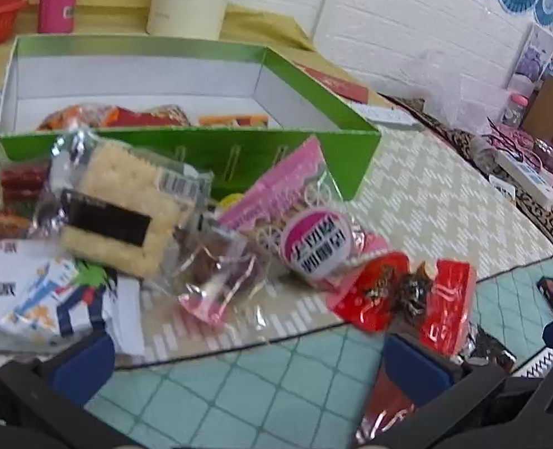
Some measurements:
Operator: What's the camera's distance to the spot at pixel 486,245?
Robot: That's 38.1 centimeters.
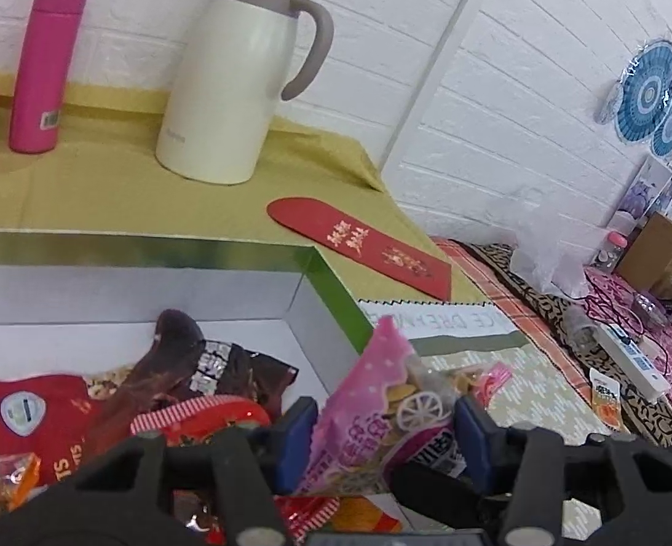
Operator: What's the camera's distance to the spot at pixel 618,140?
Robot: That's 98.8 centimeters.
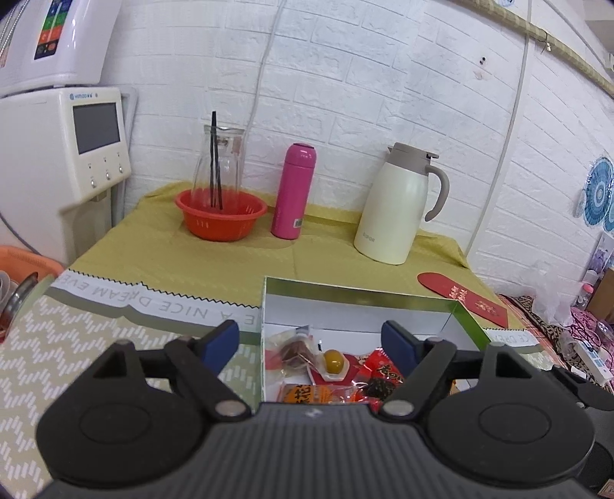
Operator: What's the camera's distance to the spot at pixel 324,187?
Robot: That's 65.5 centimeters.
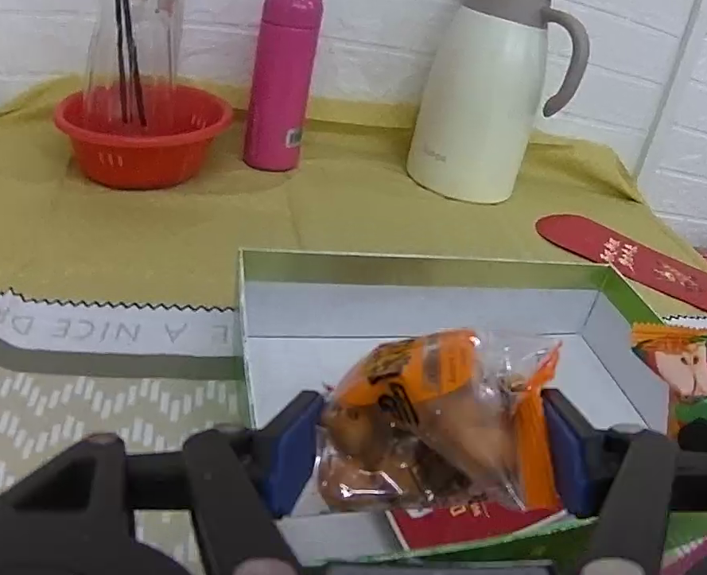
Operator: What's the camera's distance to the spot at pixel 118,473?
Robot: That's 8.6 centimeters.
